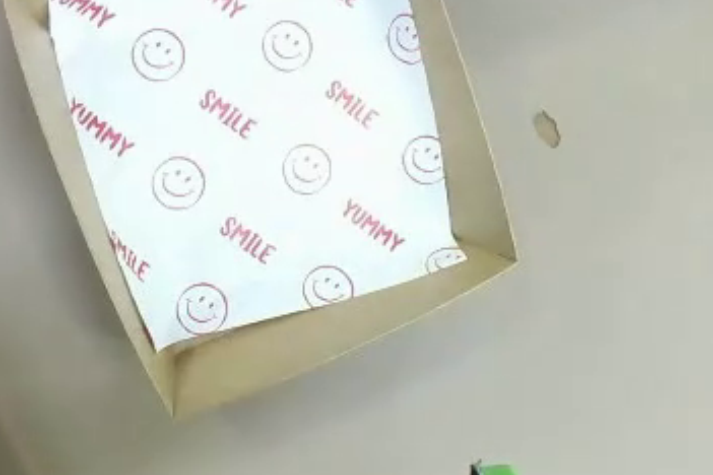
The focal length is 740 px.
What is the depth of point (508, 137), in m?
0.28
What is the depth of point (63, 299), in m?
0.24
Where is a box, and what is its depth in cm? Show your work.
Pixel: (202, 376)
Edge pixels: (71, 206), (461, 60)
Size in pixels = √((461 − 71)² + (206 − 60)²) = 416 px
True size ≈ 13.8 cm
Distance from the camera = focal length × true size / size in pixels = 740 × 13.8 / 416 = 24.5 cm
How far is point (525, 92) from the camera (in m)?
0.28
